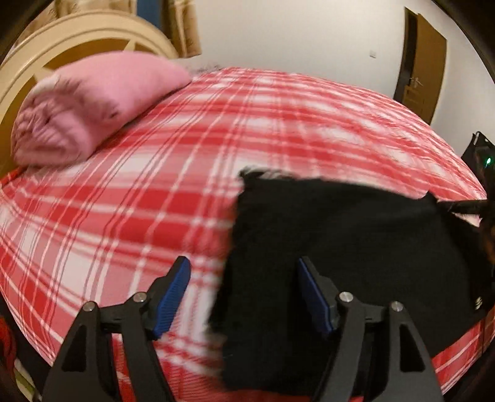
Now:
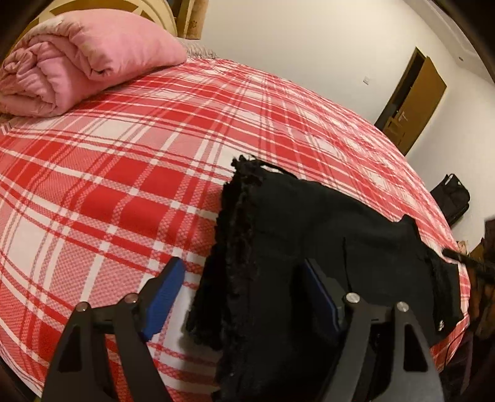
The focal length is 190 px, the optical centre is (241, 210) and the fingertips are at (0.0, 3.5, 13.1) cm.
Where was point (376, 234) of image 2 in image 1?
[391, 218]
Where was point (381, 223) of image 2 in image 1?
[398, 206]
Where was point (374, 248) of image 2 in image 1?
[391, 232]
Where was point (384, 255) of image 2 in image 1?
[403, 239]
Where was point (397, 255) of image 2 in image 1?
[418, 237]
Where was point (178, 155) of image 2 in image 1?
[195, 176]
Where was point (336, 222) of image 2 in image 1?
[344, 214]
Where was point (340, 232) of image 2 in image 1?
[349, 223]
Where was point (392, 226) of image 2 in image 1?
[411, 207]
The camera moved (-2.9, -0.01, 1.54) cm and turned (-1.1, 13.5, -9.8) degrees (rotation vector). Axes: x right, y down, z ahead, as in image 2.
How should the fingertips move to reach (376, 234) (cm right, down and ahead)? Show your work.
Same point in image 1: (391, 218)
Lens distortion: too large to triangulate
Depth ≈ 15.7 cm
Right of the camera ≈ 13.7 cm
Down from the camera ≈ 2.4 cm
From the fingertips = (right, down, depth) - fingertips = (13.7, 2.4, 15.7) - (0.0, 3.5, 13.1) = (13.7, -1.1, 2.6) cm
Would the fingertips close on that exact spot? no
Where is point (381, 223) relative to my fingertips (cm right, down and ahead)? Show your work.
Same point in image 1: (398, 206)
Lens distortion: too large to triangulate
Depth ≈ 17.7 cm
Right of the camera ≈ 16.3 cm
Down from the camera ≈ 1.5 cm
From the fingertips = (right, down, depth) - fingertips = (16.3, 1.5, 17.7) - (0.0, 3.5, 13.1) = (16.3, -2.0, 4.6) cm
Would the fingertips close on that exact spot? no
